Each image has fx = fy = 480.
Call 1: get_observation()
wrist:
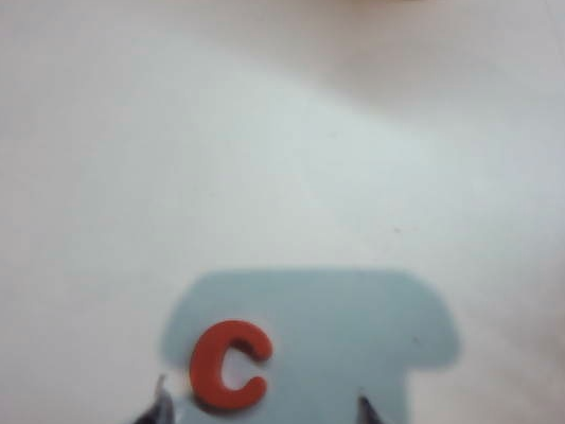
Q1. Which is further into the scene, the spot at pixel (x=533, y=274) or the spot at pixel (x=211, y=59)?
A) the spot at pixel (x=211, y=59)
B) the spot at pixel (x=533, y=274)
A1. A

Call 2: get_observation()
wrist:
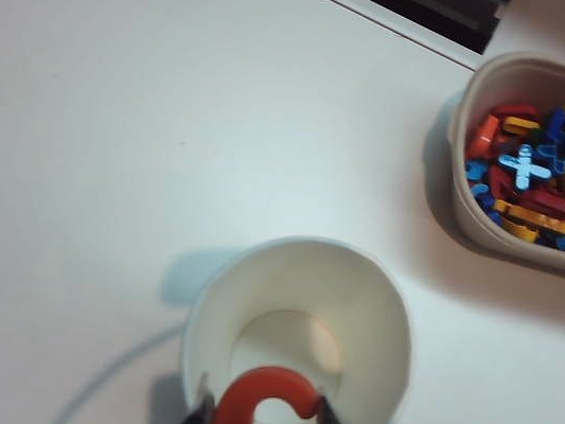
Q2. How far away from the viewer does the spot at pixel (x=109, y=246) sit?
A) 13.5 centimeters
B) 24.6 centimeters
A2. B

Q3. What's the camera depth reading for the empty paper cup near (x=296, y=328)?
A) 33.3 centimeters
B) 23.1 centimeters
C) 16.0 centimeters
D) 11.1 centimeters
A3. B

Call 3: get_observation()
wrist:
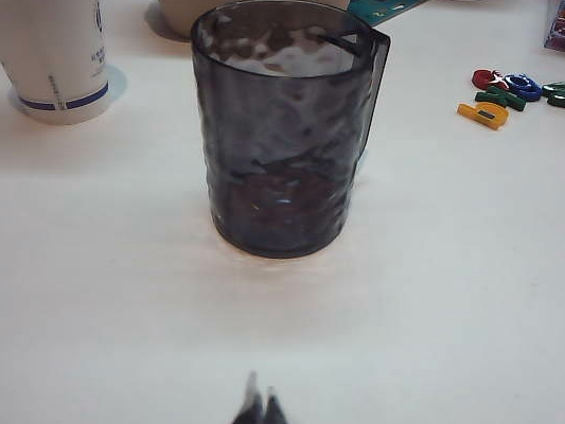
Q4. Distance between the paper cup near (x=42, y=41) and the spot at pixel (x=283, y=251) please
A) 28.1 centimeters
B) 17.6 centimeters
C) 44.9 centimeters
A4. B

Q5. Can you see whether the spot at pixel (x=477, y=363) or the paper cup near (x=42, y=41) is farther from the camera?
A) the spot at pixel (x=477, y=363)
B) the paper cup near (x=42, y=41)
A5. B

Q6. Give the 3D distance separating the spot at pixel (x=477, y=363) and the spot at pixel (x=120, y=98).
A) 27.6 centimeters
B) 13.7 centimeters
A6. A

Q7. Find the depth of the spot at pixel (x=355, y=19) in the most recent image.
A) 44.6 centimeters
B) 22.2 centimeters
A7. B

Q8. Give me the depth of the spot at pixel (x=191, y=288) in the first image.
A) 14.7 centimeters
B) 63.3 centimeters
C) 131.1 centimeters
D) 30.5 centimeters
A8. A

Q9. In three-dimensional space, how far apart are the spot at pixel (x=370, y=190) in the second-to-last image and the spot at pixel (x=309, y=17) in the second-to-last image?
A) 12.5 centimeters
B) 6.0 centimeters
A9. A

